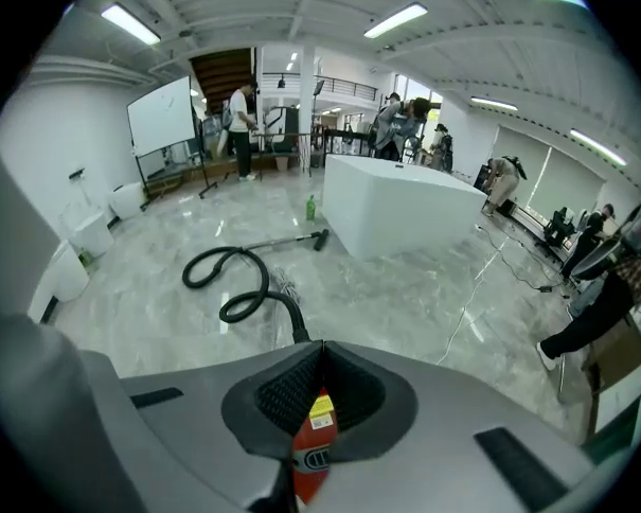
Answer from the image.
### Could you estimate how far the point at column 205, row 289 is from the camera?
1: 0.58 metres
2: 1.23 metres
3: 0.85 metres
3

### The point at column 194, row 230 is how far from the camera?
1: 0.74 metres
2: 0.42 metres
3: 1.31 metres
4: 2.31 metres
3

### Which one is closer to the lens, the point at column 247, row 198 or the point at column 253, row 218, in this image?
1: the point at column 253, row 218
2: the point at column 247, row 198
1

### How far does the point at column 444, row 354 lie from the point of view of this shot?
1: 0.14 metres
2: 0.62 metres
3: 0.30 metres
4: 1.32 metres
2

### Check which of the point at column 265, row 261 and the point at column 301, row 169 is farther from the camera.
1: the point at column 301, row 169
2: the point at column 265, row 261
1

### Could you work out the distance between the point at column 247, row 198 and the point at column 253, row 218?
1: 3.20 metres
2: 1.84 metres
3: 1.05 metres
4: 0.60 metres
4

